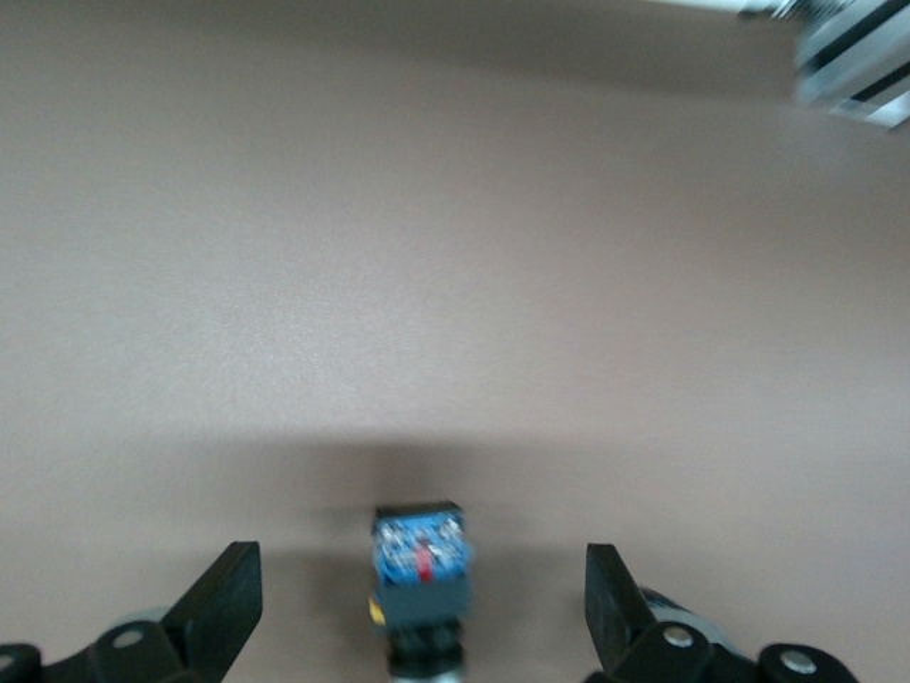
[request] gripper-frame offset to the button at pixel <420, 562> in cm? No need to be exact.
[reply] 0 to the left, 2 down, 4 forward
